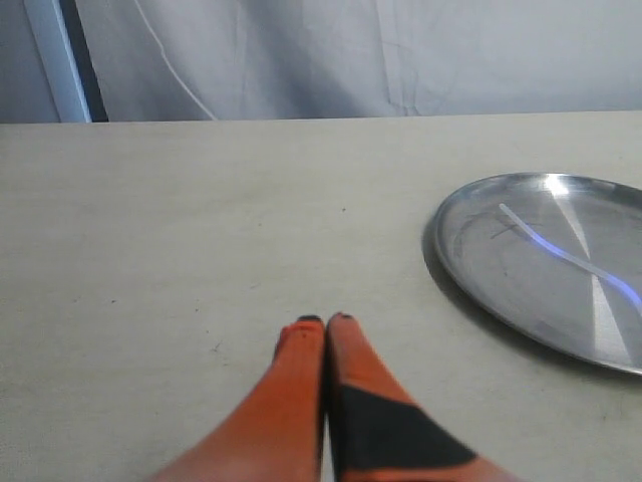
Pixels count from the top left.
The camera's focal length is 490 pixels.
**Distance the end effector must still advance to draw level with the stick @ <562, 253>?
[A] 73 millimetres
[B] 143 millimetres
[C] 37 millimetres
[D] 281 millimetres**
D

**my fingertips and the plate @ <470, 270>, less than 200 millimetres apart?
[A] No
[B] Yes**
A

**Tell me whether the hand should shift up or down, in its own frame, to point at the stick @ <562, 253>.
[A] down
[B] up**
A

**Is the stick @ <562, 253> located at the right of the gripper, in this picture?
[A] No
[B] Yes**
B

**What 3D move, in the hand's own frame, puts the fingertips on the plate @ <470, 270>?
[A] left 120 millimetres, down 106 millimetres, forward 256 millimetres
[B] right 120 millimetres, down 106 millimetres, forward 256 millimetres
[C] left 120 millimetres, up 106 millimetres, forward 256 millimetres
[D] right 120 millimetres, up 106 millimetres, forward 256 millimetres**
B

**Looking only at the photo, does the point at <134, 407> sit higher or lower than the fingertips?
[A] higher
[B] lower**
B

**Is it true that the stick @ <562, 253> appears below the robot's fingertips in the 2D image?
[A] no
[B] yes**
A

